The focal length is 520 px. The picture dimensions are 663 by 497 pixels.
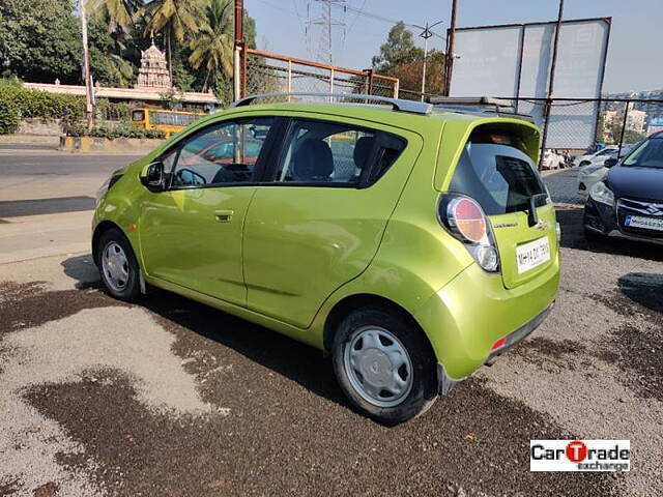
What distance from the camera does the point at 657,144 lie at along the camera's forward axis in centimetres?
757

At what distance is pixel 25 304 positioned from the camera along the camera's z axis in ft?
14.6

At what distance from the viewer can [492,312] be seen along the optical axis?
8.53ft

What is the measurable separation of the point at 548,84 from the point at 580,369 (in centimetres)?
1098

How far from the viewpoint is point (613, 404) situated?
3.10m

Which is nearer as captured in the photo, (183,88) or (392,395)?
(392,395)

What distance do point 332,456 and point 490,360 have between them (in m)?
1.01

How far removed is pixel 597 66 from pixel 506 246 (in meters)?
11.2

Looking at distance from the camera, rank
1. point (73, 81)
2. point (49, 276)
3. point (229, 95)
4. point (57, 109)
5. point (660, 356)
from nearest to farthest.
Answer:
1. point (660, 356)
2. point (49, 276)
3. point (57, 109)
4. point (73, 81)
5. point (229, 95)

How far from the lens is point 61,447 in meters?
2.55

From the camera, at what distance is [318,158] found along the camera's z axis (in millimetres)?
3137

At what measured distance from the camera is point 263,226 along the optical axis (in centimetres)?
316

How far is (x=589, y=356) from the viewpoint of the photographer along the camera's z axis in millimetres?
3760

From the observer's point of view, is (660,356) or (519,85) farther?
(519,85)

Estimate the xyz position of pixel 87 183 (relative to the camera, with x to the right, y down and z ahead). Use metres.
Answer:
(-6.01, -1.60, 12.74)

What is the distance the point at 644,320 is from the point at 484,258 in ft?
9.11

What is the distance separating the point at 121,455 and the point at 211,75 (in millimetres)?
59124

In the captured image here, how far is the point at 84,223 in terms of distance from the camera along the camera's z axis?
7.80 meters

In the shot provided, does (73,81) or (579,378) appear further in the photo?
(73,81)

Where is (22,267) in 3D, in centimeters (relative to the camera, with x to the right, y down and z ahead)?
(-329, 20, 551)

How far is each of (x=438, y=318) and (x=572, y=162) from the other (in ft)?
133

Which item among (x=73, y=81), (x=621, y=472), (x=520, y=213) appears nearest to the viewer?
(x=621, y=472)

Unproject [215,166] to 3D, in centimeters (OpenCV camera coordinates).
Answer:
(-85, -60, 379)
